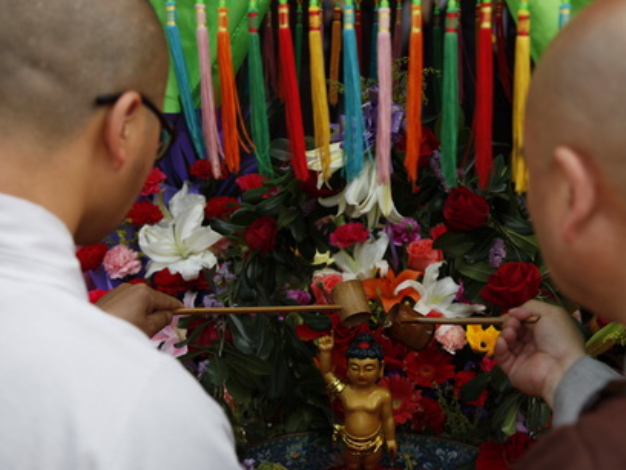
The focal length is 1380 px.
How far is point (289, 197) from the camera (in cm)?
203.6
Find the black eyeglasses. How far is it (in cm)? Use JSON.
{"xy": [151, 106], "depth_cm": 140.5}
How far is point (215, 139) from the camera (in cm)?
186.0
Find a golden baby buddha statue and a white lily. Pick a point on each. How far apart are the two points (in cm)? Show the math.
Golden baby buddha statue: at (361, 404), depth ≈ 197.9 cm
White lily: at (180, 238), depth ≈ 204.4 cm
Difference across the image ≈ 35.9 cm
Depth difference = 204.4 − 197.9 = 6.5 cm
Total distance = √(difference across the image² + depth difference²) = √(35.9² + 6.5²) = 36.5 cm
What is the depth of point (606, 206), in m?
1.215
